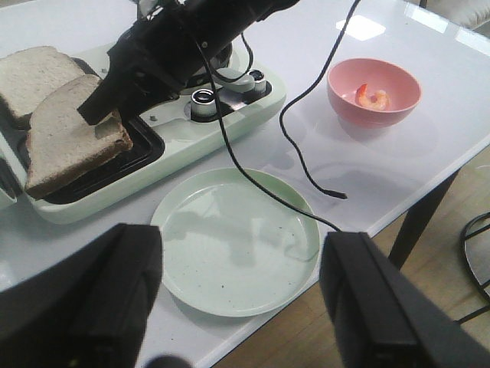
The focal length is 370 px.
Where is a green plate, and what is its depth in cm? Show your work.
Pixel: (240, 253)
Edges: (160, 203), (298, 293)
Size in the image = √((298 − 160)² + (293 − 203)²) = 165 px
Actual size ≈ 17.8 cm
Depth = focal length × actual size ÷ size in the image = 370 × 17.8 ÷ 165 = 39.9 cm
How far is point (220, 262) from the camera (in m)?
0.40
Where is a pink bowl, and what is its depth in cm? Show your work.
Pixel: (353, 73)
Edges: (328, 93), (420, 93)
Size in the image = 420 − 328 = 92 px
Actual size ≈ 13.5 cm
Depth = focal length × actual size ÷ size in the image = 370 × 13.5 ÷ 92 = 54.3 cm
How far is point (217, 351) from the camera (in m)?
0.34
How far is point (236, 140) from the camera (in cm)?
53.2
